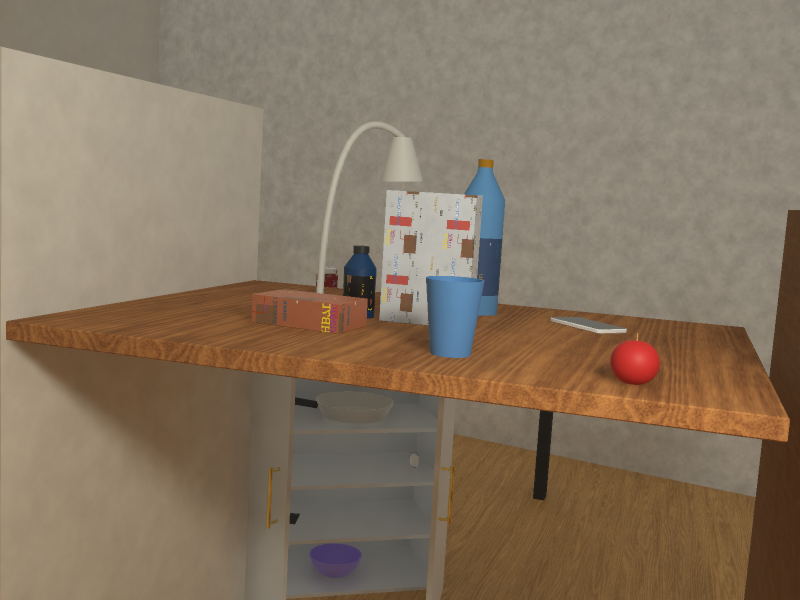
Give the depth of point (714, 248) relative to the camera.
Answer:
Around 12.0 feet
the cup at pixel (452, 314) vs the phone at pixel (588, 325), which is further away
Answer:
The phone
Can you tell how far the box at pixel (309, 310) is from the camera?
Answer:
Around 4.7 feet
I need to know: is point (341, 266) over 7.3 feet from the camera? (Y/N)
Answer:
Y
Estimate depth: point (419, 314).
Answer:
Around 5.2 feet
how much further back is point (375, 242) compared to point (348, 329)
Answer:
Around 9.9 feet
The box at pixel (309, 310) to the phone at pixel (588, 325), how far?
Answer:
Around 1.8 feet
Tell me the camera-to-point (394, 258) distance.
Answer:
Around 5.2 feet
